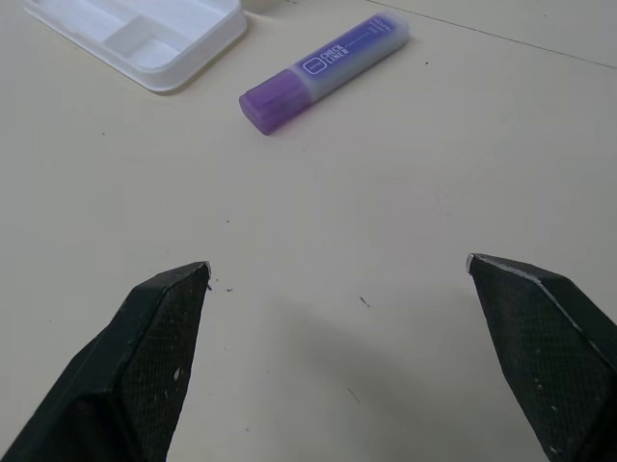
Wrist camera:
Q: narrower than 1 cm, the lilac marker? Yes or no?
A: No
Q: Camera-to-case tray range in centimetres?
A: Roughly 26.6 cm from the viewpoint.
